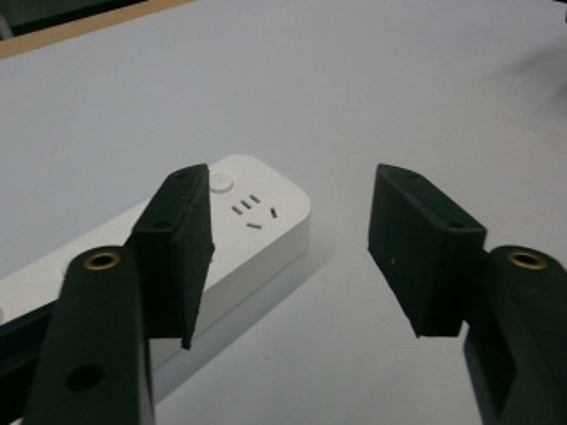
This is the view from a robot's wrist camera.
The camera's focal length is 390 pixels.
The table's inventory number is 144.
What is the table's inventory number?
The table's inventory number is 144.

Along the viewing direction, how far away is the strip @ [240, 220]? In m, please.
0.200 m

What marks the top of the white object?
Small dark slots

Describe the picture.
A dark two-fingered gripper is open above a pale table with a white power strip on it.

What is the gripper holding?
Nothing

